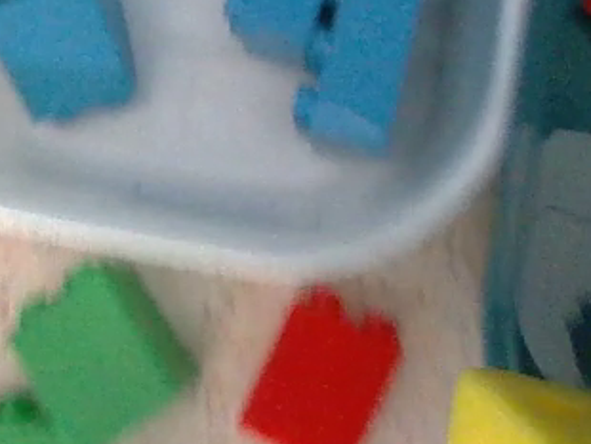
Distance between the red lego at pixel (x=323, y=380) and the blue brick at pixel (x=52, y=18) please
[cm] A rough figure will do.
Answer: Approximately 12 cm.
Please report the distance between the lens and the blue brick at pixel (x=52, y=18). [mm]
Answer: Approximately 196 mm.
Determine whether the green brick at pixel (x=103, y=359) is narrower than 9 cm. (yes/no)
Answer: Yes.
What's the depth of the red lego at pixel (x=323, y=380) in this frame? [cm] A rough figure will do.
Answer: Approximately 19 cm.
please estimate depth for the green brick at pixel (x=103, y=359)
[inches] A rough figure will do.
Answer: Approximately 7 in.
